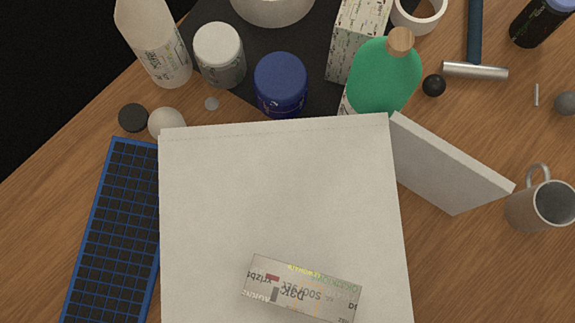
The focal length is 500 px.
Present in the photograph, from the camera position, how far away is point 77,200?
82.9cm

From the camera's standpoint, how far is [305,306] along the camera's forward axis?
41.3cm

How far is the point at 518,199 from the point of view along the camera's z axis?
2.557 feet

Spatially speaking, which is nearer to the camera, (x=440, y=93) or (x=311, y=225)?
(x=311, y=225)

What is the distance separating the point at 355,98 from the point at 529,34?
0.39 metres

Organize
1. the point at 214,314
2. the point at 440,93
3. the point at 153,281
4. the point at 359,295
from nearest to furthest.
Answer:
the point at 359,295 → the point at 214,314 → the point at 153,281 → the point at 440,93

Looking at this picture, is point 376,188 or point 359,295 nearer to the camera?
point 359,295

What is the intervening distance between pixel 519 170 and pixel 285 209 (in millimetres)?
462

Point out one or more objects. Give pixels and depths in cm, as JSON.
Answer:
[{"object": "box", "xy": [301, 290], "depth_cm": 41.6}, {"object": "ball", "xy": [434, 85], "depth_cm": 83.5}, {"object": "cap", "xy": [133, 118], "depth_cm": 84.8}, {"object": "coin", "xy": [212, 104], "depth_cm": 86.6}]

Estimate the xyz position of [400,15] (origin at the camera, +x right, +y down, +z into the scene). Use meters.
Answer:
(0.193, -0.252, 0.858)

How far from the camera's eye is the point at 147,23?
67.5 centimetres

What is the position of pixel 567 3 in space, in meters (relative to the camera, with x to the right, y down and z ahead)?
(0.424, -0.239, 0.756)

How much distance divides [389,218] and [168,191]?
0.27 metres

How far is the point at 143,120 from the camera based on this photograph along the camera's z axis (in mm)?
847

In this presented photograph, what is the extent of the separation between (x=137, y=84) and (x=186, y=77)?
0.09 metres

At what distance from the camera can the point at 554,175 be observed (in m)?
0.84

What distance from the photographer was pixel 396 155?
2.379 ft

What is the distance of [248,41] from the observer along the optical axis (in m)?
0.89
